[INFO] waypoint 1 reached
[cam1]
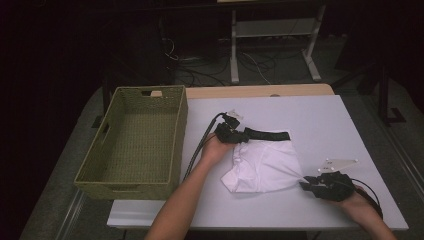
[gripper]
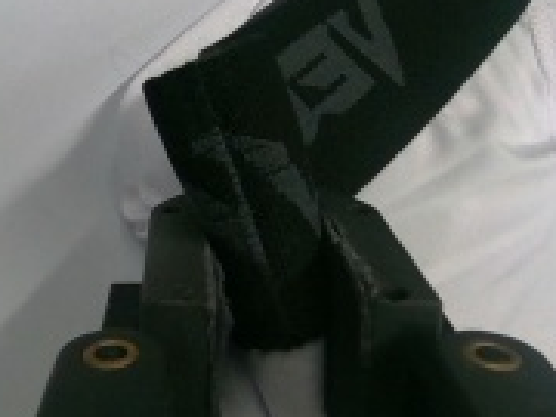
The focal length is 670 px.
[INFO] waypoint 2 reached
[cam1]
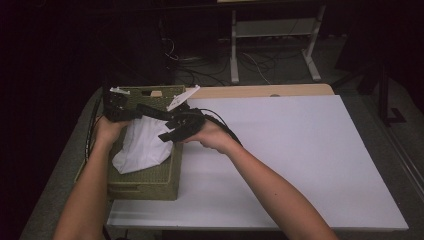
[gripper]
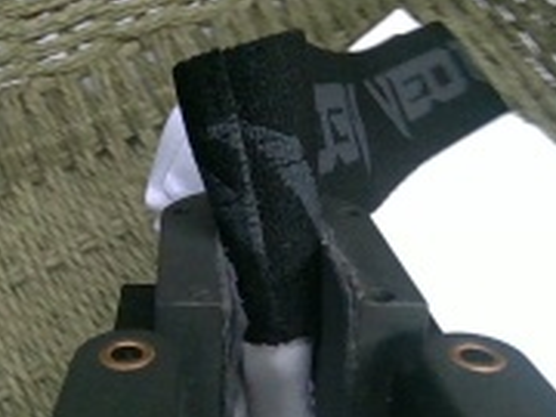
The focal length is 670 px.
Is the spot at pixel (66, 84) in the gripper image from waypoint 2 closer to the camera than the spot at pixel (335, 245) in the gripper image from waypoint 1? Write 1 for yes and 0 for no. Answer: 0
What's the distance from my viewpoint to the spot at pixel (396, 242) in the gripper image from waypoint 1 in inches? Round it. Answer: Roughly 3 inches.
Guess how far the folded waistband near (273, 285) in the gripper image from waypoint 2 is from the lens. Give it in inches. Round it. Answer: Roughly 3 inches.
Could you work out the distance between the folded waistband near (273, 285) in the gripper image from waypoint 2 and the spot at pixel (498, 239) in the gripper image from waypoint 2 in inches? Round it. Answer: Roughly 5 inches.
